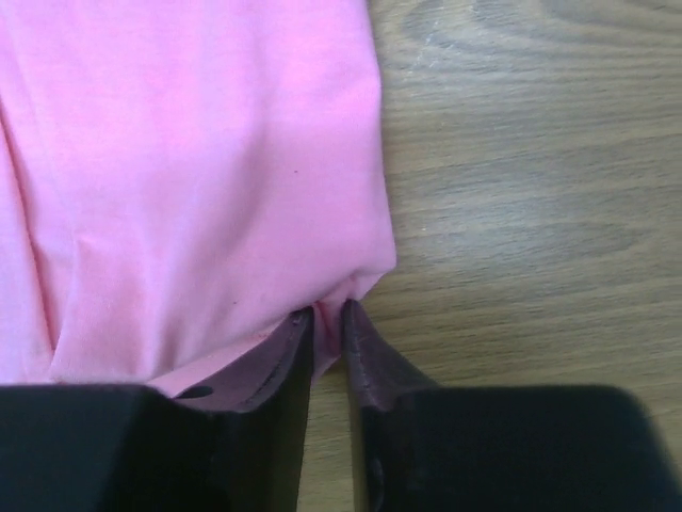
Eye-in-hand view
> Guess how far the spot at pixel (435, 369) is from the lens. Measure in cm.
15.8
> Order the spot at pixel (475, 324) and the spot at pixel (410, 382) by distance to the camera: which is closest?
spot at pixel (410, 382)
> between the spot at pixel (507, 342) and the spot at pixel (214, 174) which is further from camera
spot at pixel (507, 342)
